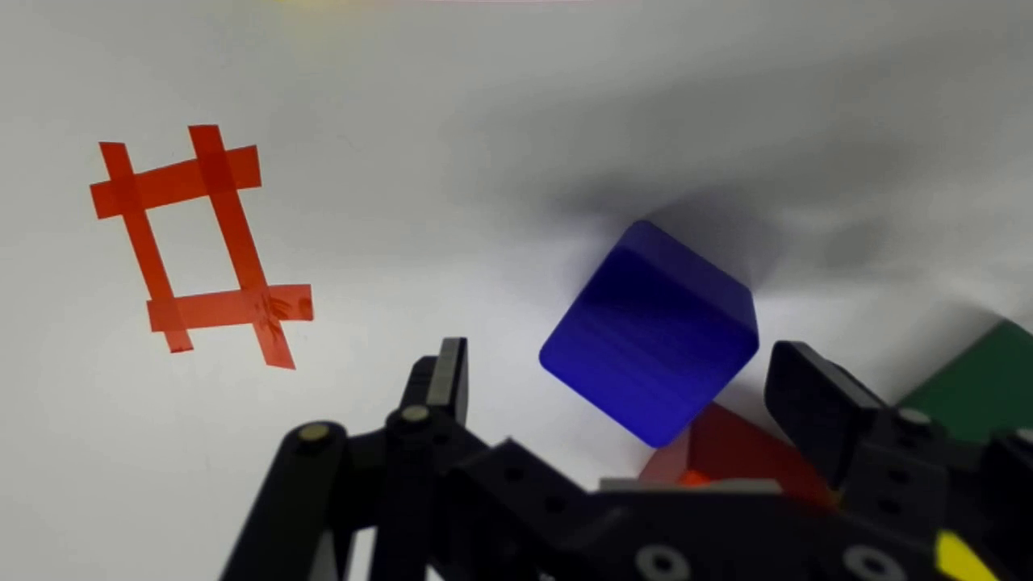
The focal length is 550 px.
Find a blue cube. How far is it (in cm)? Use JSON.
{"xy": [650, 344], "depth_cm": 16.3}
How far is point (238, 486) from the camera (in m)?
0.329
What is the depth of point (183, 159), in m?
0.269
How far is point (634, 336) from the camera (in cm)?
16.4
